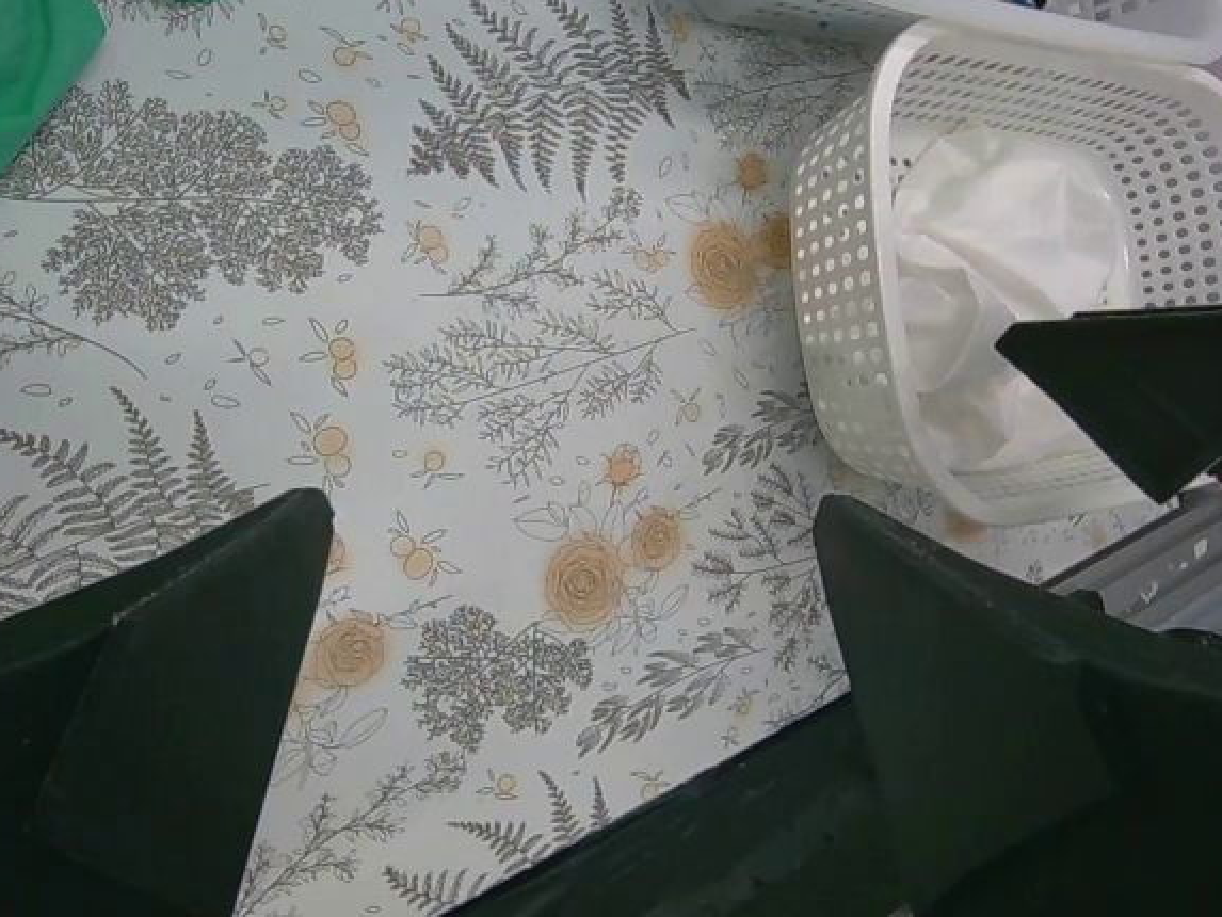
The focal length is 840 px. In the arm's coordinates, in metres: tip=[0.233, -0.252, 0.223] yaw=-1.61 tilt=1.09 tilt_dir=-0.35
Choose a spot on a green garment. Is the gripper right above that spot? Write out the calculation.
Green garment: at (5, 15)
Where the gripper would land: (312, 516)
Offset right in the picture ~ -0.109 m
Offset up in the picture ~ 0.154 m
Picture right, in the arm's axes = (cos(yaw), sin(yaw)) = (cos(-1.61), sin(-1.61)) = (-0.039, -0.999)
Picture up, in the arm's axes = (-sin(yaw), cos(yaw)) = (0.999, -0.039)
Move = offset right * picture right + offset up * picture up = -0.109 * (-0.039, -0.999) + 0.154 * (0.999, -0.039) = (0.158, 0.103) m
Target = tip + move = (0.233, -0.252) + (0.158, 0.103) = (0.391, -0.149) m
Distance to move = sqrt(0.158**2 + 0.103**2) = 0.189 m
Lined up (within 0.02 m)? 0.189 >= 0.02, so no
